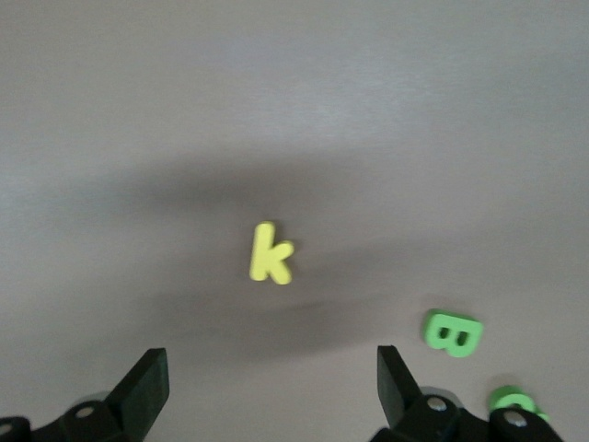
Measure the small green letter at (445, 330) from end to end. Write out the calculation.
Real size ≈ 3.4 cm
Opposite edges: (425, 324), (478, 342)
Size in pixels = sqrt((478 - 425)^2 + (342 - 324)^2) = 56 px
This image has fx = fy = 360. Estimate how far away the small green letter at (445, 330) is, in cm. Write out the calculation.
Distance = focal length * real size / size in pixels = 360 * 3.4 / 56 = 21.9 cm
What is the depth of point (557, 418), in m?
0.228
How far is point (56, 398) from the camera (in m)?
0.226
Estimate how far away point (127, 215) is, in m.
0.201
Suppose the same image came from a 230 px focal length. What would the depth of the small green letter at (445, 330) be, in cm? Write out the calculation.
Distance = focal length * real size / size in pixels = 230 * 3.4 / 56 = 14.0 cm
